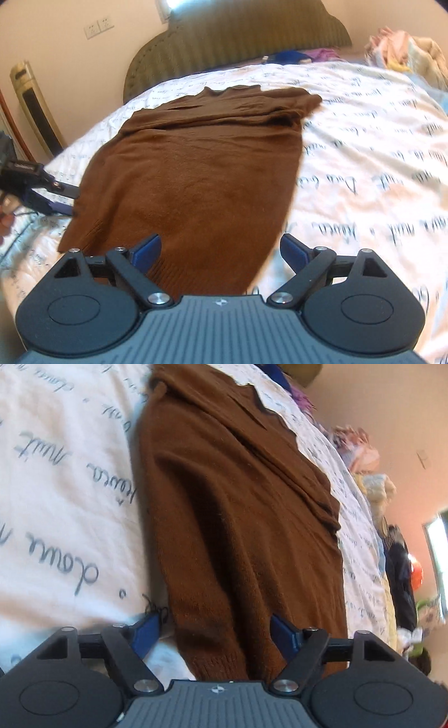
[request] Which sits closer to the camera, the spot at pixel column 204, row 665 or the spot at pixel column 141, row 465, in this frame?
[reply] spot at pixel column 204, row 665
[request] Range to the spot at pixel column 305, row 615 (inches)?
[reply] 9.8
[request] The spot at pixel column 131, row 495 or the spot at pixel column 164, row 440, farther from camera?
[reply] spot at pixel column 164, row 440
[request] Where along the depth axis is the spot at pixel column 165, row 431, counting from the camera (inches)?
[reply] 7.6
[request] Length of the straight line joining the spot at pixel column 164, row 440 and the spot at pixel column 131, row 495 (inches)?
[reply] 2.7
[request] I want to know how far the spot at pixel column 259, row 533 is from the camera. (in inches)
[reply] 9.4
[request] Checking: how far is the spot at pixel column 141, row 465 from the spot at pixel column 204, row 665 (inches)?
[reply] 5.9
